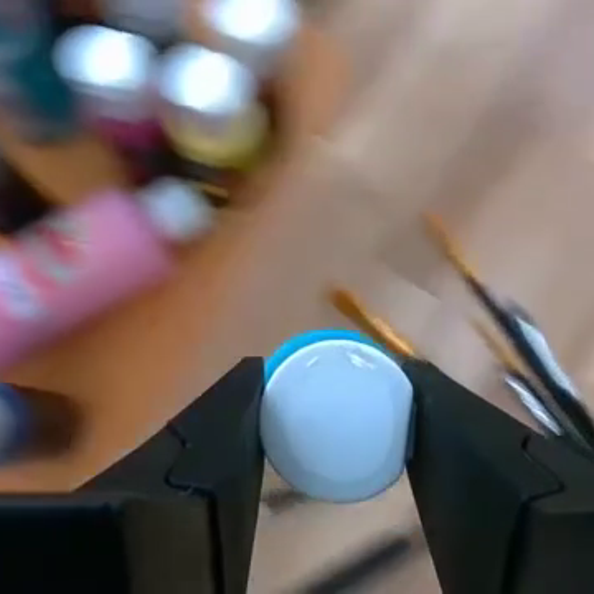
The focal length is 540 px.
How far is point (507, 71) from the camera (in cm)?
31.3
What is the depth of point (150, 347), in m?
0.274
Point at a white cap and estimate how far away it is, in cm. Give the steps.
Position in the image: (175, 207)
Endpoints: (158, 180), (198, 239)
Size in the image = √((198 - 158)² + (239 - 180)²) = 71 px
Real size ≈ 3.4 cm
Depth = focal length · real size / size in the image = 540 · 3.4 / 71 = 25.9 cm
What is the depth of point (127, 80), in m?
0.197
